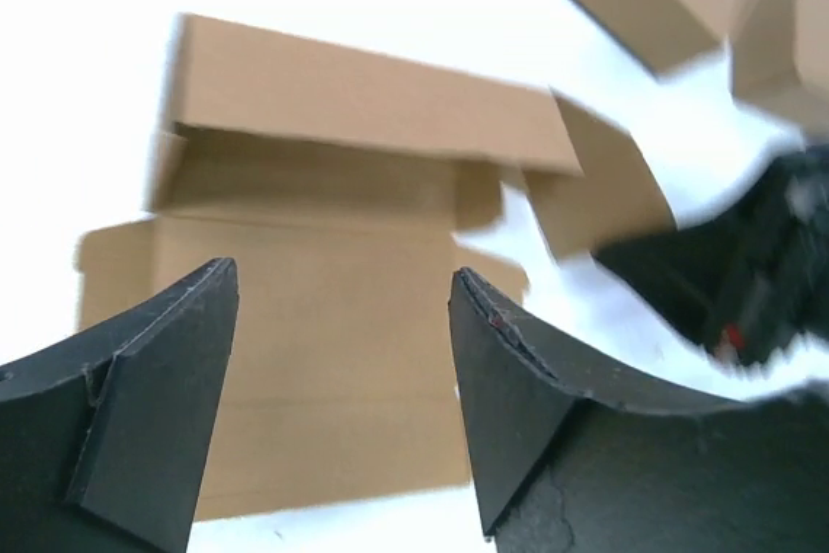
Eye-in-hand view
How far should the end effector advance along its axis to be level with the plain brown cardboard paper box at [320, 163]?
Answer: Projected onto the approach axis, the distance from the fingertips to the plain brown cardboard paper box at [320, 163] comes to 134 mm.
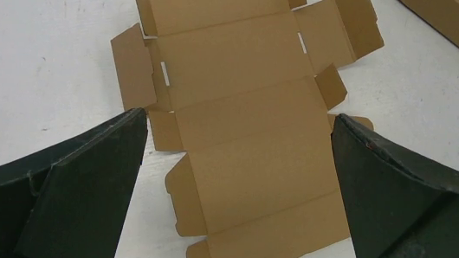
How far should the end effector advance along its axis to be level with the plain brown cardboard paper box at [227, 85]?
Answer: Projected onto the approach axis, the distance from the fingertips to the plain brown cardboard paper box at [227, 85] comes to 169 mm.
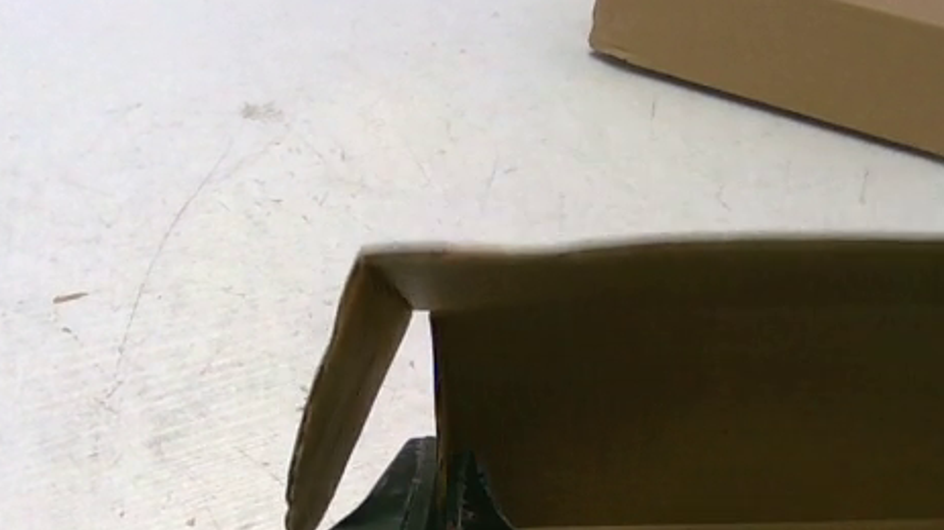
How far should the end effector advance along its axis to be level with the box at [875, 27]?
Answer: Projected onto the approach axis, the distance from the fingertips to the box at [875, 27] comes to 234 mm.
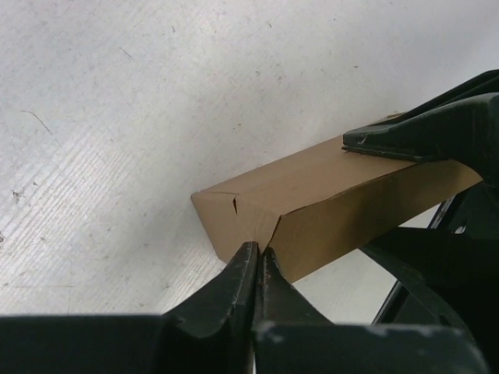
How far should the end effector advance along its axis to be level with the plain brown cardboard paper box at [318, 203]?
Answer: Projected onto the approach axis, the distance from the fingertips to the plain brown cardboard paper box at [318, 203] comes to 23 mm.
